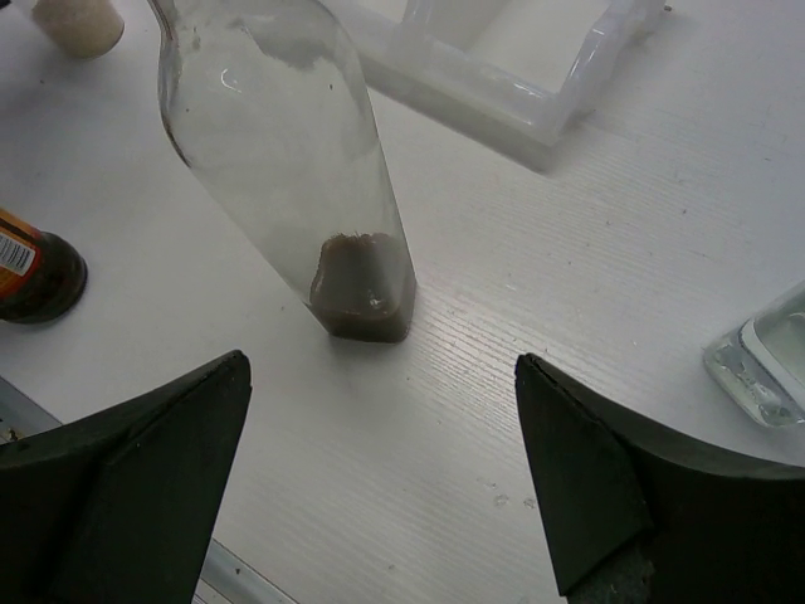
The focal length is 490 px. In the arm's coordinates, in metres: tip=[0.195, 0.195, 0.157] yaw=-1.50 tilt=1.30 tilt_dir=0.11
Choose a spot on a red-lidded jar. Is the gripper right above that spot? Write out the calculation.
Red-lidded jar: at (43, 271)
Where the gripper would land: (426, 437)
Error right in the picture ≈ -0.244 m
Error up in the picture ≈ 0.102 m
Picture right, in the arm's axes = (cos(yaw), sin(yaw)) = (cos(-1.50), sin(-1.50)) = (0.071, -0.997)
Picture up, in the arm's axes = (-sin(yaw), cos(yaw)) = (0.997, 0.071)
Move = error right · picture right + error up · picture up = -0.244 · (0.071, -0.997) + 0.102 · (0.997, 0.071) = (0.084, 0.251) m
Target = tip + move = (0.195, 0.195) + (0.084, 0.251) = (0.279, 0.446) m
Length of the move = √(0.084² + 0.251²) = 0.265 m
Lined up (within 0.02 m)? 0.265 ≥ 0.02, so no
